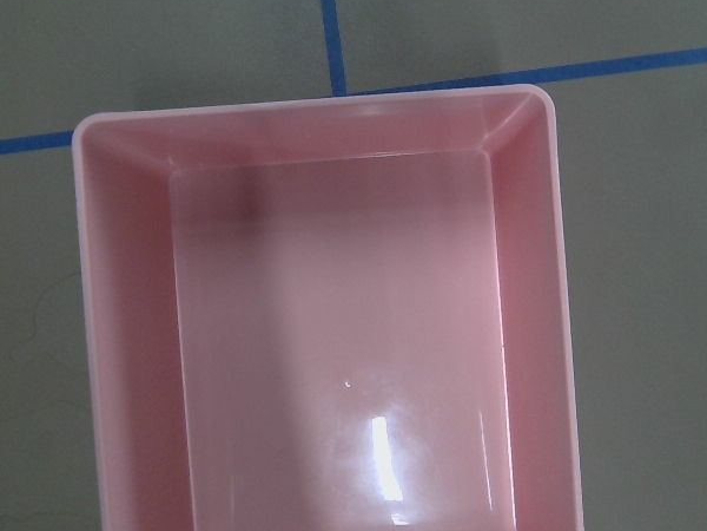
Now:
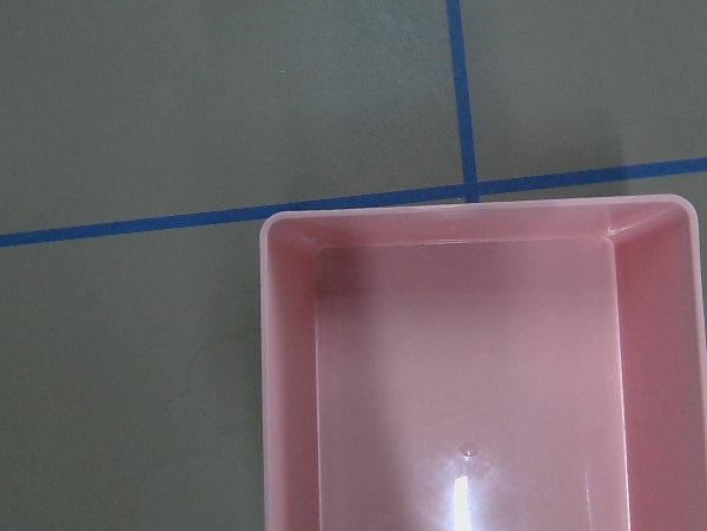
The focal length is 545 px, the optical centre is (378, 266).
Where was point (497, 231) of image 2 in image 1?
[363, 143]
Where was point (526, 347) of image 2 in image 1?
[402, 269]
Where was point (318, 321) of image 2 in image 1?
[177, 252]
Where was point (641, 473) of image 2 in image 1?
[519, 391]
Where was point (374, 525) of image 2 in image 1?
[249, 466]
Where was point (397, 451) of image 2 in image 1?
[271, 387]
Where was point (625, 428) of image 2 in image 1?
[505, 348]
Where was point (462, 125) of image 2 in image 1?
[328, 30]
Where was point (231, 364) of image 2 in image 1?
[81, 304]
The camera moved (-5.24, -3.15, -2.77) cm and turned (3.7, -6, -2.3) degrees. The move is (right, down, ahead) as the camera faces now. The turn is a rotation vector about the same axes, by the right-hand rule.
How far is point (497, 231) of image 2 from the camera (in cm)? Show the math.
In image 1: (363, 143)
Lens distortion: small
Without the rotation = (363, 143) rotated by (-3.7, 6, 2.3) degrees = (424, 180)
Parallax in x = 424 - 497 = -73 px
Pixels from centre = 424 - 378 = 46 px
Depth = (focal length * move right - pixels from centre * move ahead) / parallax = (545 * (-5.24) - 46 * (-2.77)) / (-73) = (-2855.8 - (-127.42)) / (-73) = -2728.38 / (-73) = 37.4 cm
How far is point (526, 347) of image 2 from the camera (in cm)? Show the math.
In image 1: (402, 269)
Lens distortion: small
Without the rotation = (402, 269) rotated by (-3.7, 6, 2.3) degrees = (459, 307)
Parallax in x = 459 - 526 = -67 px
Pixels from centre = 459 - 378 = 81 px
Depth = (focal length * move right - pixels from centre * move ahead) / parallax = (545 * (-5.24) - 81 * (-2.77)) / (-67) = (-2855.8 - (-224.37)) / (-67) = -2631.43 / (-67) = 39.3 cm
